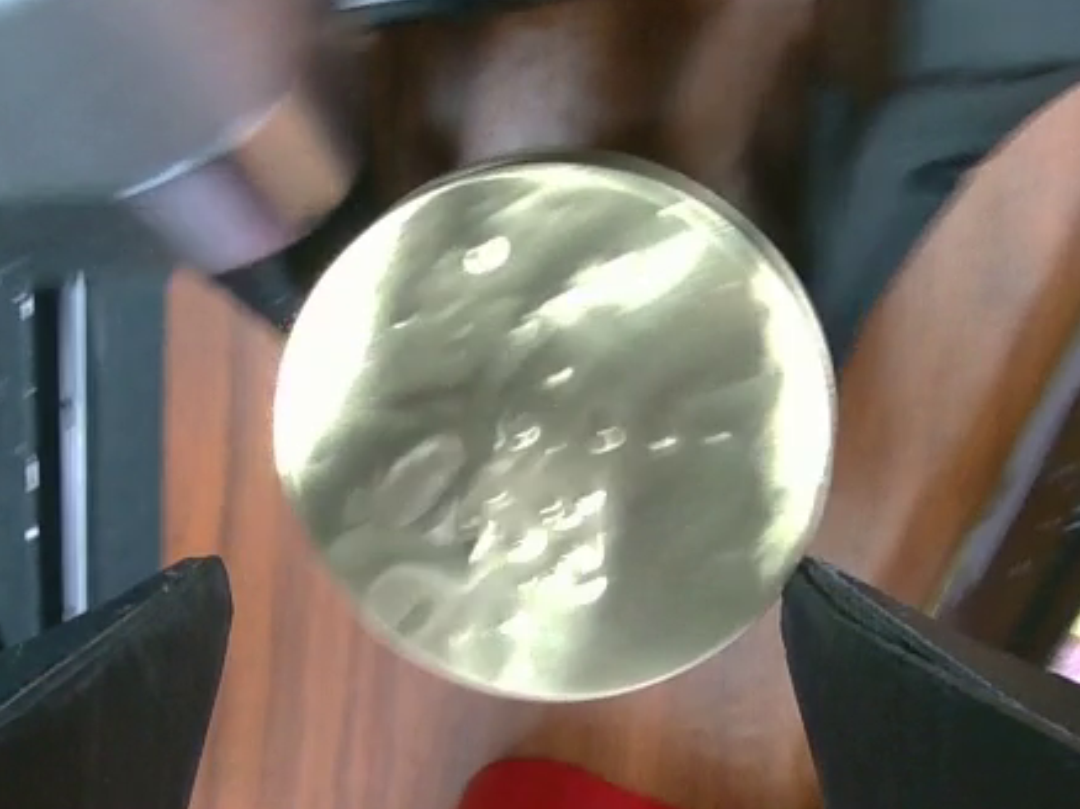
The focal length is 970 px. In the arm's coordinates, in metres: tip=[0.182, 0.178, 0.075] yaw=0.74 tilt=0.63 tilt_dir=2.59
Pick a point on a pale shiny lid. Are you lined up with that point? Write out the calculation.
Pale shiny lid: pixel (556, 395)
Going straight down, the gripper lands at: (499, 576)
Offset right in the image ≈ 0.008 m
Offset up in the image ≈ 0.028 m
Image right, in the arm's axes = (cos(yaw), sin(yaw)) = (cos(0.74), sin(0.74)) = (0.738, 0.674)
Image up, in the arm's axes = (-sin(yaw), cos(yaw)) = (-0.674, 0.738)
Move = offset right * image right + offset up * image up = 0.008 * (0.738, 0.674) + 0.028 * (-0.674, 0.738) = (-0.013, 0.026) m
Target = tip + move = (0.182, 0.178) + (-0.013, 0.026) = (0.169, 0.204) m
Length of the move = sqrt((-0.013)^2 + 0.026^2) = 0.029 m
Lined up (within 0.02 m)? 0.029 >= 0.02, so no
